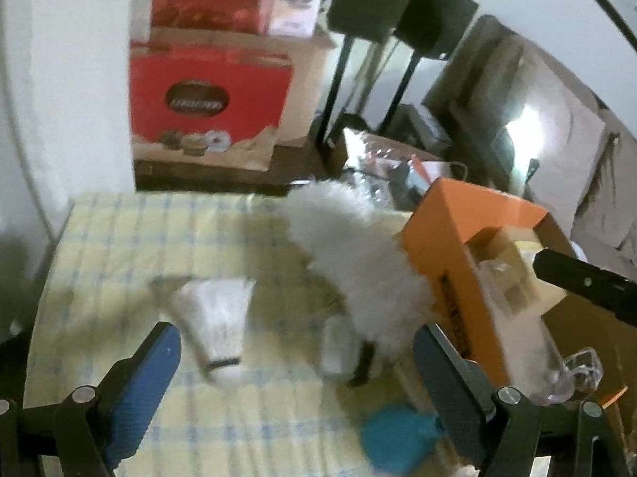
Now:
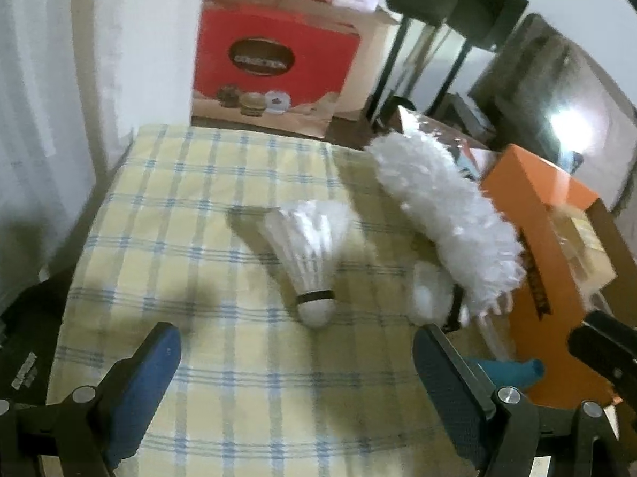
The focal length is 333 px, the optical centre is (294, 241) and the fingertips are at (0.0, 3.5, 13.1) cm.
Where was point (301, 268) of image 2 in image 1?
[208, 338]
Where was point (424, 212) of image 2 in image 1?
[334, 269]
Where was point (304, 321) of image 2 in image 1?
[215, 384]
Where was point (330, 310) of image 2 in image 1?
[237, 374]
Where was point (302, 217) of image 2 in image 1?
[202, 296]
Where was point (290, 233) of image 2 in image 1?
[195, 309]
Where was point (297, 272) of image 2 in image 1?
[205, 342]
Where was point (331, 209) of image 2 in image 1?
[229, 287]
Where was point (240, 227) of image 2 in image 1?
[160, 298]
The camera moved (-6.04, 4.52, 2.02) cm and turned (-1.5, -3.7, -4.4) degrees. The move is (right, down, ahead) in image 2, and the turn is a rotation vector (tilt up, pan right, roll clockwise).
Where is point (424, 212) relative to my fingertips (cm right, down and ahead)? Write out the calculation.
Match in image 1: (334, 269)
Lens distortion: too large to triangulate
Depth by eye ≈ 25.6 cm
Right of the camera ≈ 10.6 cm
Down from the camera ≈ -2.3 cm
Offset = (right, down, depth) - fingertips = (10.6, -2.3, 25.6) - (0.0, 3.5, 13.1) = (10.6, -5.8, 12.5) cm
Between the fingers? no
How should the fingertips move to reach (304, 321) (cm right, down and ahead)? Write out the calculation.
Match in image 1: (215, 384)
Lens distortion: too large to triangulate
Depth by eye ≈ 22.3 cm
Right of the camera ≈ 0.6 cm
Down from the camera ≈ 5.5 cm
Offset = (right, down, depth) - fingertips = (0.6, 5.5, 22.3) - (0.0, 3.5, 13.1) = (0.6, 2.0, 9.2) cm
Between the fingers? no
